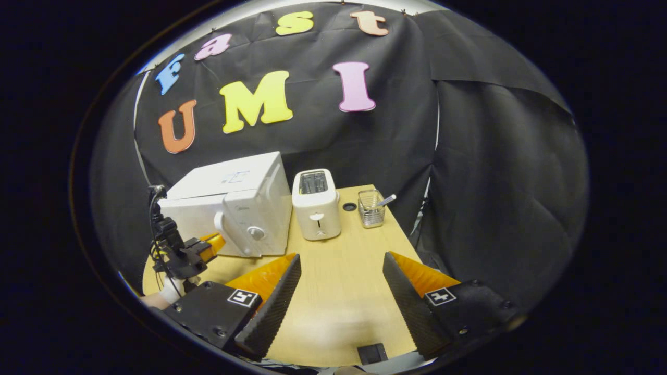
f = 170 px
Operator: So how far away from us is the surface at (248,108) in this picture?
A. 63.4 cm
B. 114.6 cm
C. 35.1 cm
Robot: A
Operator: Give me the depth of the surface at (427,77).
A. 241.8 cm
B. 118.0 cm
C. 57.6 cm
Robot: C
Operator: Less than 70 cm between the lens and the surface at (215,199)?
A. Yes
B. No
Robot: A
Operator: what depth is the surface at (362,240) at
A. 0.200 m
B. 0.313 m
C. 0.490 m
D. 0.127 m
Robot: C
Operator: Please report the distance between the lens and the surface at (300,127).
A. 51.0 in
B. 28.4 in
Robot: B
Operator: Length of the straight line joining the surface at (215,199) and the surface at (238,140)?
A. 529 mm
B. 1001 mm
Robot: A
